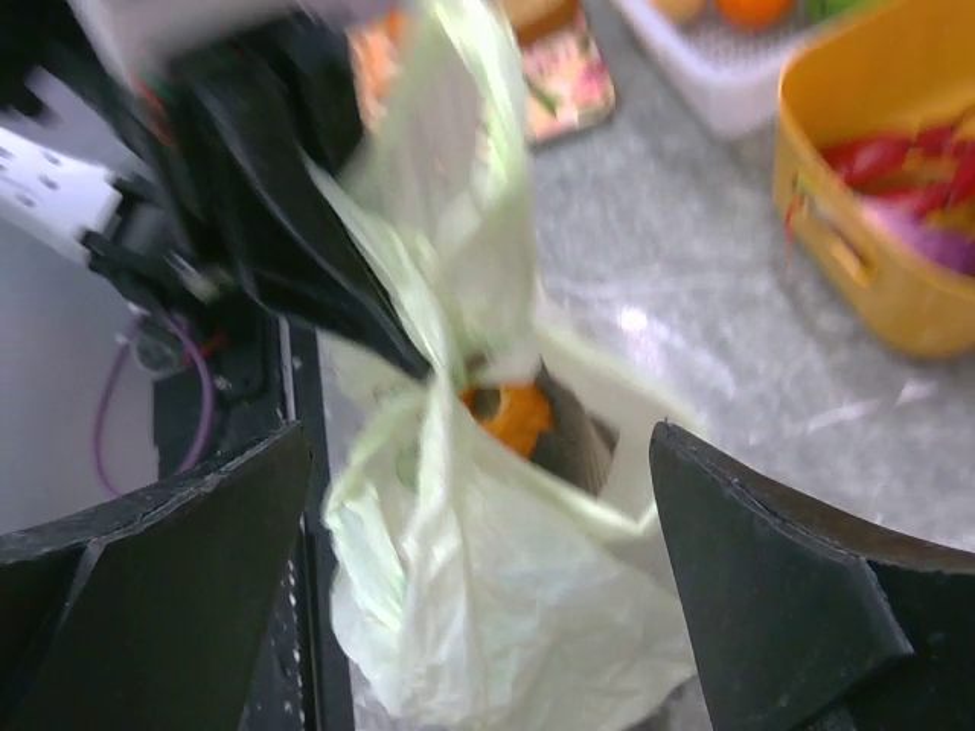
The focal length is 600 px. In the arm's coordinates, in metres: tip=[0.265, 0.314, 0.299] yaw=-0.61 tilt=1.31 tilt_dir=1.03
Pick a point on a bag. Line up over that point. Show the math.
Bag: at (506, 594)
Going straight down, the gripper lands at: (541, 503)
Offset right in the picture ~ -0.015 m
Offset up in the picture ~ -0.033 m
Picture right, in the arm's axes = (cos(yaw), sin(yaw)) = (cos(-0.61), sin(-0.61)) = (0.820, -0.573)
Picture up, in the arm's axes = (-sin(yaw), cos(yaw)) = (0.573, 0.820)
Move = offset right * picture right + offset up * picture up = -0.015 * (0.820, -0.573) + (-0.033) * (0.573, 0.820) = (-0.031, -0.018) m
New position = tip + move = (0.265, 0.314) + (-0.031, -0.018) = (0.234, 0.296) m
Length of the move = sqrt((-0.031)**2 + (-0.018)**2) = 0.036 m
Already lined up (within 0.02 m)? 0.036 >= 0.02, so no
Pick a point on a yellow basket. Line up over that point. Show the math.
Yellow basket: at (895, 69)
Going straight down, the gripper lands at: (541, 503)
Offset right in the picture ~ 0.234 m
Offset up in the picture ~ 0.316 m
Picture right, in the arm's axes = (cos(yaw), sin(yaw)) = (cos(-0.61), sin(-0.61)) = (0.820, -0.573)
Picture up, in the arm's axes = (-sin(yaw), cos(yaw)) = (0.573, 0.820)
Move = offset right * picture right + offset up * picture up = 0.234 * (0.820, -0.573) + 0.316 * (0.573, 0.820) = (0.373, 0.125) m
New position = tip + move = (0.265, 0.314) + (0.373, 0.125) = (0.638, 0.439) m
Length of the move = sqrt(0.373**2 + 0.125**2) = 0.393 m
Already lined up (within 0.02 m)? 0.393 >= 0.02, so no
